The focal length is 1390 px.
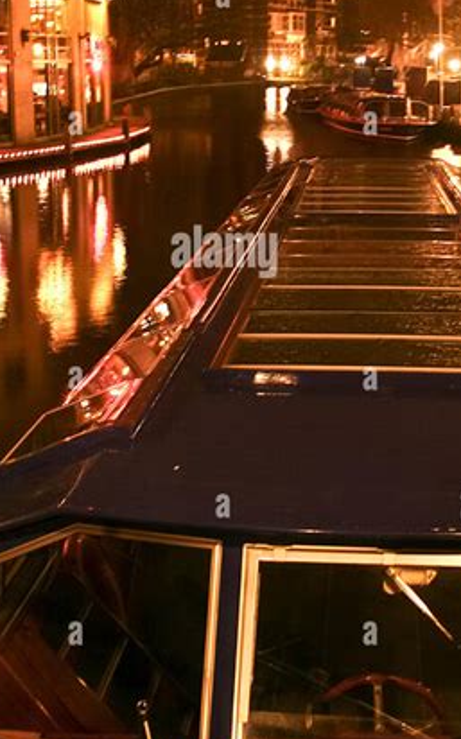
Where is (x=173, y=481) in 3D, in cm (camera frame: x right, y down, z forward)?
(-18, 36, 445)

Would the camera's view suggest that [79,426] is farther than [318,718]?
Yes

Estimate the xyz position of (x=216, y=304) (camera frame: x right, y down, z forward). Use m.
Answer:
(-0.07, -0.33, 6.87)

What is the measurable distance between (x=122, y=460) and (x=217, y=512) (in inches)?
22.3

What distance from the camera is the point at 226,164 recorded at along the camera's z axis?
36.8 m

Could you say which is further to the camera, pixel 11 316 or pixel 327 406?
pixel 11 316

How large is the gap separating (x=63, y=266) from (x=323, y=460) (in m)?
16.3

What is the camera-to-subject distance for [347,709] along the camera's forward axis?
4.72 meters

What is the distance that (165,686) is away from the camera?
528 cm

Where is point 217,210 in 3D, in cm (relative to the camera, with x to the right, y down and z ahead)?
(-24, -301, 2614)

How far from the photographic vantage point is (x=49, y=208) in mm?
27744

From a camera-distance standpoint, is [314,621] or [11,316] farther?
[11,316]

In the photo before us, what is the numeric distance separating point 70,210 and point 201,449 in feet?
75.4

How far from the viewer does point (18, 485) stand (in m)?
4.79

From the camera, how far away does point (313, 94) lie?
218ft

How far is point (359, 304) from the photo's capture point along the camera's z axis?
6812 millimetres

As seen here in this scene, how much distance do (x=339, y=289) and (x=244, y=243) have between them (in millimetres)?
1488

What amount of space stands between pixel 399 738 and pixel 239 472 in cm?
95

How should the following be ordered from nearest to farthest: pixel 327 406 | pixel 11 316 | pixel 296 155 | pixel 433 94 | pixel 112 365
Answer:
1. pixel 327 406
2. pixel 112 365
3. pixel 11 316
4. pixel 296 155
5. pixel 433 94

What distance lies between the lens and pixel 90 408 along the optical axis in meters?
5.43

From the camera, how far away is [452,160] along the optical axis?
127 ft

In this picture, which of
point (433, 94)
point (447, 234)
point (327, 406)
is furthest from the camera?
point (433, 94)

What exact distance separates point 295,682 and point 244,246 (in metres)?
4.04
